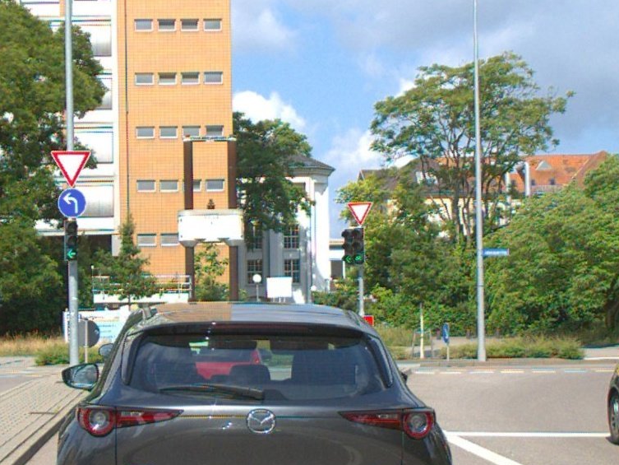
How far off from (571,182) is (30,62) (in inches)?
1107

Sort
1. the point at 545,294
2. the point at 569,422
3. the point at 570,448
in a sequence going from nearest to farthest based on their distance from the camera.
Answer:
the point at 570,448 → the point at 569,422 → the point at 545,294

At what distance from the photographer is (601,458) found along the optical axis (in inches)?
559

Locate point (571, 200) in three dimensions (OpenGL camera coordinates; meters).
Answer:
(11.49, 1.32, -59.74)

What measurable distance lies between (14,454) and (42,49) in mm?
60666

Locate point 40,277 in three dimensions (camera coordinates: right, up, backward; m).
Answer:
(-13.61, -2.16, -66.44)

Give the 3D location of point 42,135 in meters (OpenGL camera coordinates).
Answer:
(-15.07, 5.23, -74.19)

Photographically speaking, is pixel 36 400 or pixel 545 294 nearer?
pixel 36 400

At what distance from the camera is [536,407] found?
21.4 metres

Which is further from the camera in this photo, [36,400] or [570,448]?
[36,400]

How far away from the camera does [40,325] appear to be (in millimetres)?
72031

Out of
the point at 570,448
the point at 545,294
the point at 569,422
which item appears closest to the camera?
the point at 570,448

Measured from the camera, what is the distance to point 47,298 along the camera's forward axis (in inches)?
2848

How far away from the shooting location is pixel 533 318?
70.7 meters

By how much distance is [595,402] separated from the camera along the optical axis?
75.0 feet

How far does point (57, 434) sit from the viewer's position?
15.7 metres

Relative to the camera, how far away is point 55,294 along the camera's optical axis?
238ft

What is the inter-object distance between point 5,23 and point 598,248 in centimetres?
3264

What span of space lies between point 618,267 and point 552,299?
12.5 meters

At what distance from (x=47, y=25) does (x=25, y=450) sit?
203 feet

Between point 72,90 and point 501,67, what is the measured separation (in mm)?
26213

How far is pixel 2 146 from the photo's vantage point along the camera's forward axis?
259 feet
